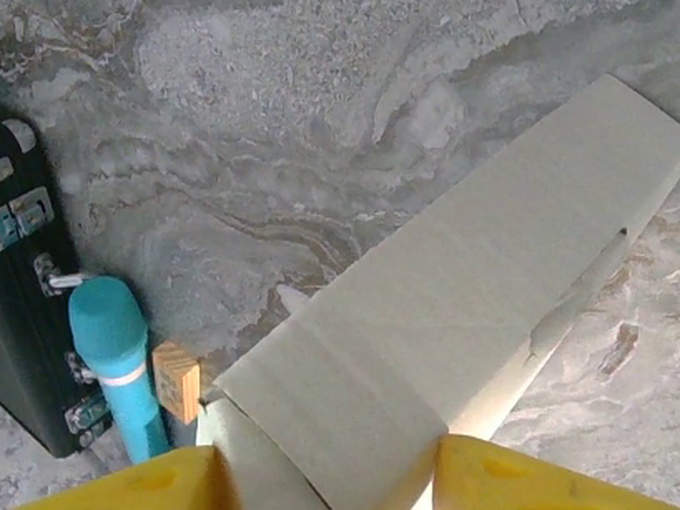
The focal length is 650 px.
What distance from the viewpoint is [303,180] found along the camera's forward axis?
0.256 metres

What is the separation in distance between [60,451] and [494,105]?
47.2 centimetres

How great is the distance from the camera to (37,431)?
1.693 feet

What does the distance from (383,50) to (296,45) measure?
0.118 feet

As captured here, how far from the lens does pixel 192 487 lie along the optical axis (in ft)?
0.255

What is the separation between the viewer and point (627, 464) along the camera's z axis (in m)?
0.230

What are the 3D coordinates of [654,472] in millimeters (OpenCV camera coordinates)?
(107, 74, 225)

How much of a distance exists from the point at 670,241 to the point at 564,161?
0.062m

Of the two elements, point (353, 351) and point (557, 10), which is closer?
point (353, 351)

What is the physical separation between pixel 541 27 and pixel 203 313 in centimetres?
25.9

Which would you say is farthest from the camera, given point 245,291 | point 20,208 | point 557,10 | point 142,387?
point 142,387

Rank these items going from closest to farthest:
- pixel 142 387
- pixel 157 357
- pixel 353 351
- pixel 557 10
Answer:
pixel 353 351, pixel 557 10, pixel 157 357, pixel 142 387

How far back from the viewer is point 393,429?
0.291 ft

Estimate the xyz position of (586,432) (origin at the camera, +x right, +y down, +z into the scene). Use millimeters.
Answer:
(87, 63, 234)

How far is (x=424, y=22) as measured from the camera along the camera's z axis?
0.606 feet

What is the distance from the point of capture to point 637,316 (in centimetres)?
19.5

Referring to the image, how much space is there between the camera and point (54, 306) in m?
0.435

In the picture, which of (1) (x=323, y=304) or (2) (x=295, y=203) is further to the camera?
(2) (x=295, y=203)

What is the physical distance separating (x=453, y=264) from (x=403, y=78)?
0.108 m

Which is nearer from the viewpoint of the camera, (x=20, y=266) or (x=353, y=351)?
(x=353, y=351)

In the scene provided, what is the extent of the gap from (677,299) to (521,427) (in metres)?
0.092

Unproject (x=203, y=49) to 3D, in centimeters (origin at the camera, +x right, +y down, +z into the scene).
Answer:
(-5.4, -8.1, 25.0)

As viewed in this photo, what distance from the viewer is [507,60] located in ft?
0.576
